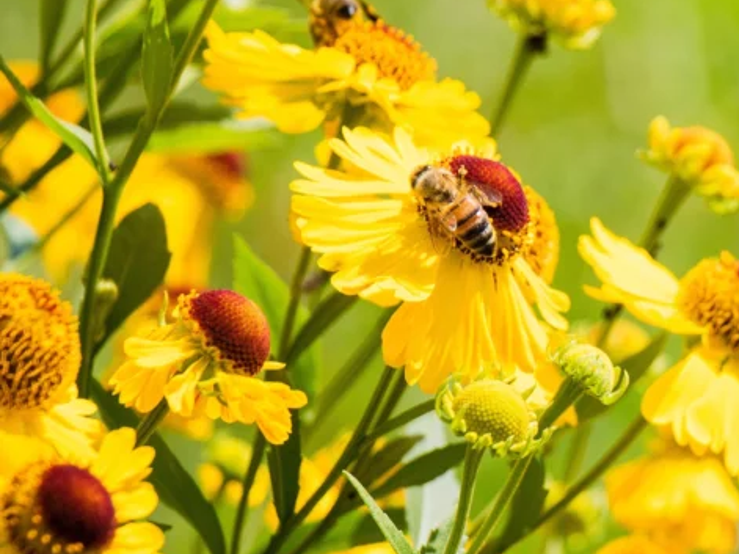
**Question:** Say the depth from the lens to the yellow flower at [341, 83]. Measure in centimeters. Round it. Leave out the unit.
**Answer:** 27

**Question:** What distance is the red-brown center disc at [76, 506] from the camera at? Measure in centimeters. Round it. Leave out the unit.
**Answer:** 23

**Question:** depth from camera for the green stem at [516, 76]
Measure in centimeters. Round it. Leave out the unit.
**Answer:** 30

